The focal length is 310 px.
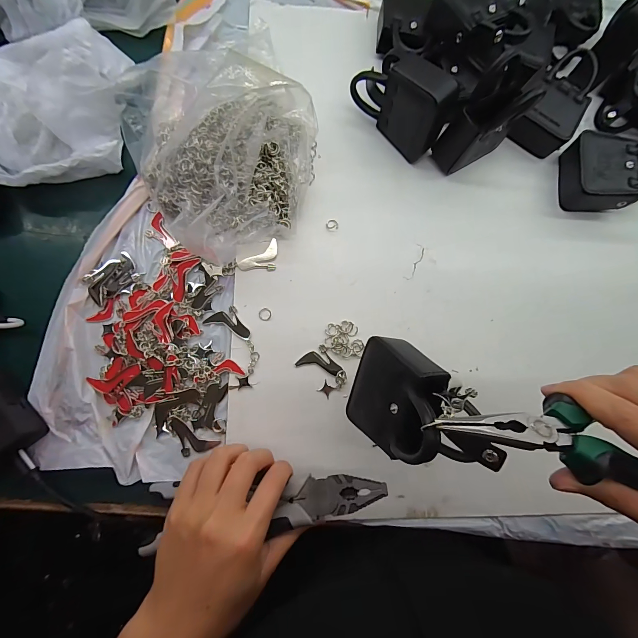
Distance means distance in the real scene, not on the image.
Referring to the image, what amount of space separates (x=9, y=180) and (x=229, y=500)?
33.5cm

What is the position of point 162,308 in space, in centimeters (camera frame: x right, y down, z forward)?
(-15.0, -1.0, 29.8)

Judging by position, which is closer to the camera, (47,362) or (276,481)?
(276,481)

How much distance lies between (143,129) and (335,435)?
36.4 cm

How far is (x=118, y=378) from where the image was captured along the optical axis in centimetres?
28.5

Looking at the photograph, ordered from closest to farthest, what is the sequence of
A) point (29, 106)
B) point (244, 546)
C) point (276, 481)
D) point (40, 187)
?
point (244, 546) < point (276, 481) < point (29, 106) < point (40, 187)

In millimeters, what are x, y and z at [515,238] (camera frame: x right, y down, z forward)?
(221, -90, 348)

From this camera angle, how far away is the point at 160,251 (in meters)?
0.31

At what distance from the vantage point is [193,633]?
200mm

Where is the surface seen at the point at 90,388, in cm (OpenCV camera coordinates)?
(-20.5, 6.2, 27.9)

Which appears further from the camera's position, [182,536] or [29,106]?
[29,106]

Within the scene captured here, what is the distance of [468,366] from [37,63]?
48.2 cm

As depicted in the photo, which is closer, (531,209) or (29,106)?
(29,106)

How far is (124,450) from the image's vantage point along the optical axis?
0.908ft

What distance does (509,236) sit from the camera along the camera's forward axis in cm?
34.9

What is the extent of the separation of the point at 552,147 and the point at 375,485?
1.321 feet

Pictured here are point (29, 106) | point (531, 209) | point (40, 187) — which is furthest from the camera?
point (531, 209)

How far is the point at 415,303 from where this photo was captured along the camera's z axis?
32.4 centimetres

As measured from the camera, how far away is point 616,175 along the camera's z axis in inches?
12.72

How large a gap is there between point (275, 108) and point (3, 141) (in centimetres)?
24.3

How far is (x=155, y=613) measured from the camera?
20.6 centimetres

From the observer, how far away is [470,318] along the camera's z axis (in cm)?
32.5

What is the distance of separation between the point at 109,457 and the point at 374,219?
334 millimetres
